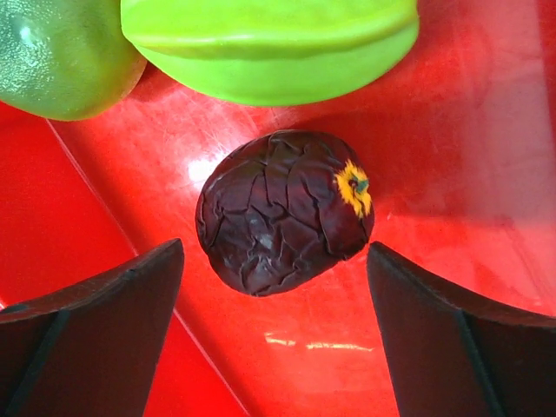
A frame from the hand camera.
The depth at pixel [249, 392] is 11 inches.
The 3D distance between pixel [155, 37] and pixel [343, 340] comes to 8 inches.
Measured from the camera, the farther of pixel [155, 37] and pixel [95, 346] is pixel [155, 37].
Pixel [73, 21] lies at a distance from pixel [374, 279] of about 6 inches.
Taking depth into account, pixel [410, 355] and pixel [95, 346] are 3 inches apart.
